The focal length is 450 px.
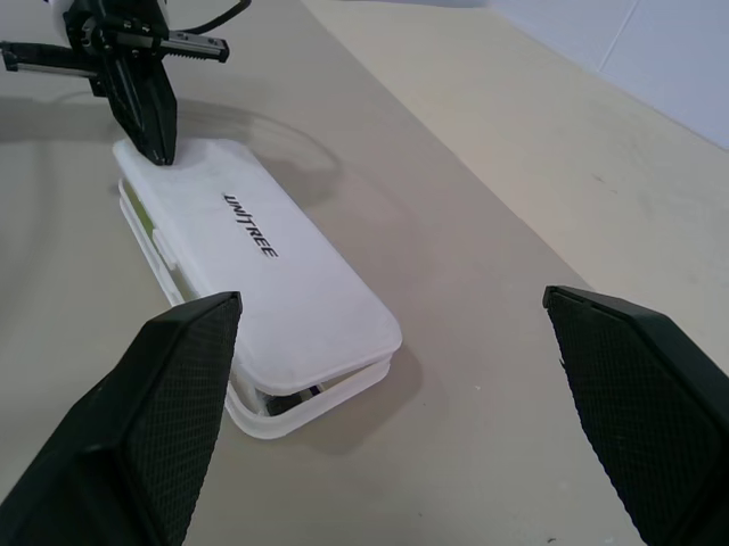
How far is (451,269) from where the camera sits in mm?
301

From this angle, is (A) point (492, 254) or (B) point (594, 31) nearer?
(A) point (492, 254)

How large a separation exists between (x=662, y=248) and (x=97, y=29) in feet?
1.43

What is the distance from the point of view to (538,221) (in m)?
0.37

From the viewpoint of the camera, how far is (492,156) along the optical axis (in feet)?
1.39

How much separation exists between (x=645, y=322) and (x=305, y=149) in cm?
31.9

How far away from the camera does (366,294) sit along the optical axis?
236mm

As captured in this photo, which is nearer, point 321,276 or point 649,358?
point 649,358

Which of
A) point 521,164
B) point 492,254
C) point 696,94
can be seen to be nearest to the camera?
point 492,254

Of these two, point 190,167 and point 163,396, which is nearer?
point 163,396

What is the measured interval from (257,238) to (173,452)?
18.6 centimetres

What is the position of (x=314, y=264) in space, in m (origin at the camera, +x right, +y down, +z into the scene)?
(-0.024, -0.004, 0.242)

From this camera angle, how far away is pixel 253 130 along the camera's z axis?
1.182 feet

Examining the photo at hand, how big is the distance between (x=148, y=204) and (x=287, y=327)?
0.11 m

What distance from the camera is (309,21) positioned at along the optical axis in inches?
22.14

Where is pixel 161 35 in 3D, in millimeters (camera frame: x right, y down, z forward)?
(-113, -135, 254)

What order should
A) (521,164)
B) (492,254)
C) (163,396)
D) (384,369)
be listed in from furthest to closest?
1. (521,164)
2. (492,254)
3. (384,369)
4. (163,396)

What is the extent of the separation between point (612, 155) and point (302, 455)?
0.47m

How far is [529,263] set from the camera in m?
0.33

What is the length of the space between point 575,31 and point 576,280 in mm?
481

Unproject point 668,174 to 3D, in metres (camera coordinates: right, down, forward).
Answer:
(0.334, -0.106, 0.480)

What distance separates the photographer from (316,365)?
199 mm

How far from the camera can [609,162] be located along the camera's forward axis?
0.47 metres
